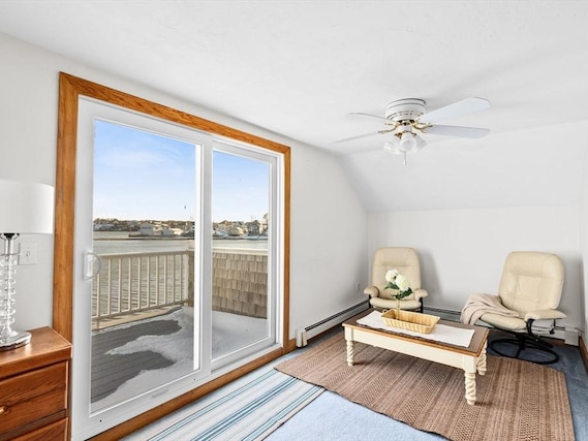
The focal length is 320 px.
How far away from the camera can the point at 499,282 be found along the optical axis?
407cm

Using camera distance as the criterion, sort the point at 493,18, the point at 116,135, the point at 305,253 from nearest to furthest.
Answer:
the point at 493,18, the point at 116,135, the point at 305,253

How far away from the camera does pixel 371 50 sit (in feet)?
5.88

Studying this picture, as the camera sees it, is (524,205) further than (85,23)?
Yes

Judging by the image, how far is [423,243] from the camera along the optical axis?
471cm

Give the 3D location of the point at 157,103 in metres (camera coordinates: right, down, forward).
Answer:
(-1.00, -0.86, 2.36)

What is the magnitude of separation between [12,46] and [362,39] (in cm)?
186

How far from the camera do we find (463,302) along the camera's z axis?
14.3 feet

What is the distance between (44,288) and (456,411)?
283 centimetres

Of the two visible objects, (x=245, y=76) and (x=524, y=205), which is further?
(x=524, y=205)

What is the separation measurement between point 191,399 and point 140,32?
2.52 m

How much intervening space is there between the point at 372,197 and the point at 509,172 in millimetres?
1793

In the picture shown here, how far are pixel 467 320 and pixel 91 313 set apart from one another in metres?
3.55

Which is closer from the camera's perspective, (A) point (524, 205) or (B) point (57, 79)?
(B) point (57, 79)

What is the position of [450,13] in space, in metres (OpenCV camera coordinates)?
(0.73, -0.96, 1.48)

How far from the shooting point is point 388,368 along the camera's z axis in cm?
304

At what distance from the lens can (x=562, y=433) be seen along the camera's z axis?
2.04 metres

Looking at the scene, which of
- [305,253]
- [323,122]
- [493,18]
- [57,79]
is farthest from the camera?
[305,253]

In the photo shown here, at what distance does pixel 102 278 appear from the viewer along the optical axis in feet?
7.12

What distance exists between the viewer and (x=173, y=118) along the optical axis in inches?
96.3

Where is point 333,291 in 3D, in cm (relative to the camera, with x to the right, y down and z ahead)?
(53, 96, 428)

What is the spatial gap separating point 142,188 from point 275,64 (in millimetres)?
1297

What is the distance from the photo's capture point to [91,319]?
81.8 inches
